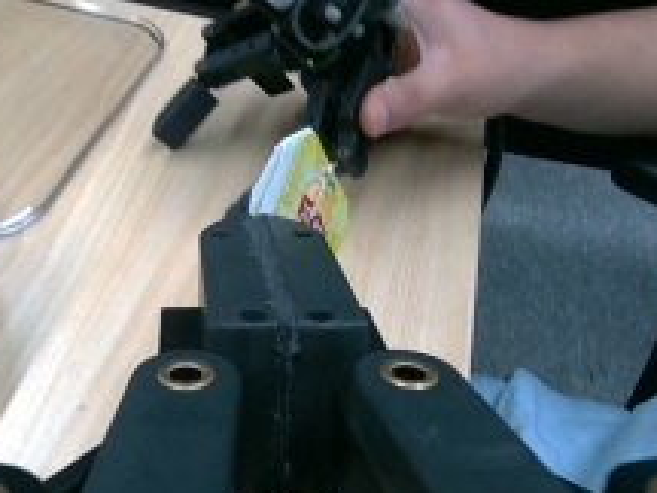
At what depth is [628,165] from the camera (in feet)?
1.424

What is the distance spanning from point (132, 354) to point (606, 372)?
1100 mm

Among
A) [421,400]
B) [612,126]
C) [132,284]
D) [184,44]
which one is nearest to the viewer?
[421,400]

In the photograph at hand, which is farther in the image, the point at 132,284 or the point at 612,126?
the point at 612,126

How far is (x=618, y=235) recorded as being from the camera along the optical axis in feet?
4.890

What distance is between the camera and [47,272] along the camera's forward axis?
30.9cm

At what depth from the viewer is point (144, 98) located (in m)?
0.425

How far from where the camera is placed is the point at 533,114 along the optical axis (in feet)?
1.333

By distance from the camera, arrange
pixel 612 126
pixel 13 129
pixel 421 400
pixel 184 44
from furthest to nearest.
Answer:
1. pixel 184 44
2. pixel 612 126
3. pixel 13 129
4. pixel 421 400

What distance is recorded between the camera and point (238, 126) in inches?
16.65

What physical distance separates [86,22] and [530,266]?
108.0 centimetres

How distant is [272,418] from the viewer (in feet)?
0.293

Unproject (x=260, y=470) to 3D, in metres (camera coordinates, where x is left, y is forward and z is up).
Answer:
(0.010, 0.090, -0.031)

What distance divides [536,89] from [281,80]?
0.142m

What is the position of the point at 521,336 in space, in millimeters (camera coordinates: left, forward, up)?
(-335, 1244, -162)

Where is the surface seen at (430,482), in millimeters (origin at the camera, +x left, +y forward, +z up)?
(-9, 62, -22)

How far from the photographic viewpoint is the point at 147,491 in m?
0.057

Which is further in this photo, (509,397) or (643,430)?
(509,397)

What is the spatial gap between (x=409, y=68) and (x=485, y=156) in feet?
0.498

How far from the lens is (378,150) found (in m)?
0.431

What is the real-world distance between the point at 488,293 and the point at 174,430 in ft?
4.179

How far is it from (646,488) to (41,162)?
363mm

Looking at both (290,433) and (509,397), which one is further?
(509,397)
